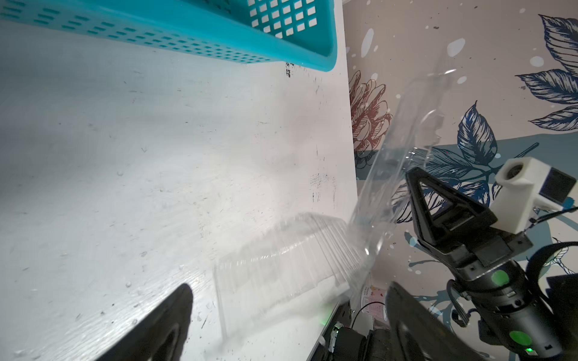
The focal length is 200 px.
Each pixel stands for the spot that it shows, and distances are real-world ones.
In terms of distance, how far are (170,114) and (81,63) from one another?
0.197 feet

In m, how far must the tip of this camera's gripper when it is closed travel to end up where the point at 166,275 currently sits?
0.139

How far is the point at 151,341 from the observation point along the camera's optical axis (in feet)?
0.221

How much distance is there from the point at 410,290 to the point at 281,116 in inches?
25.04

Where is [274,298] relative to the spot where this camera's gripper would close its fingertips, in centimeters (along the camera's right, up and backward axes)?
(-2.0, -11.5, -19.9)

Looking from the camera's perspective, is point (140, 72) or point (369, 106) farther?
point (369, 106)

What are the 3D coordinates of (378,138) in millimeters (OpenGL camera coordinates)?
(263, 102, -589)

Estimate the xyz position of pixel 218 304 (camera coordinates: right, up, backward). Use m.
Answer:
(-0.075, -0.130, -0.219)

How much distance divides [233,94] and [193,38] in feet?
0.486

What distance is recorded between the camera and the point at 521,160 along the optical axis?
0.231 m

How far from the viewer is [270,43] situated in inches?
5.24

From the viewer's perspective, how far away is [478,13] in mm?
422

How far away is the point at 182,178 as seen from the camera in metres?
0.191

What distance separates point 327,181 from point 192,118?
30.7 centimetres

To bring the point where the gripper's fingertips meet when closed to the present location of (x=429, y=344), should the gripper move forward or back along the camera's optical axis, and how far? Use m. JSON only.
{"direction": "back", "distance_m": 0.029}

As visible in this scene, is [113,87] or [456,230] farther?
[456,230]

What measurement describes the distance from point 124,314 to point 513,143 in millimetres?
666

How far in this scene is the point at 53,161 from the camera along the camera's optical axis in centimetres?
12.6

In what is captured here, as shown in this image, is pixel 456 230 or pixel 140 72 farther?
pixel 456 230

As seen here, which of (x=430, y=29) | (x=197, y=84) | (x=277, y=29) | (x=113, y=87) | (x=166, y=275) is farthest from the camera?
(x=430, y=29)

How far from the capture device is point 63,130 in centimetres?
12.9

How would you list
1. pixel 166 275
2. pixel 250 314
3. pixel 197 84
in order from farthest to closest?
pixel 250 314, pixel 197 84, pixel 166 275

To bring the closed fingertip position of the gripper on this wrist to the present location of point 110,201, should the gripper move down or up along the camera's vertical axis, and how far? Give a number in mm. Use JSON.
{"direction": "up", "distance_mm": 33}

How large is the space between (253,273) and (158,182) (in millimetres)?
157

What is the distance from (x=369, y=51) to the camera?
56.3 centimetres

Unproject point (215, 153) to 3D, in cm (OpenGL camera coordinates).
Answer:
(-7.8, 2.3, -21.9)

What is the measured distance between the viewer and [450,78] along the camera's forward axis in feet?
1.512
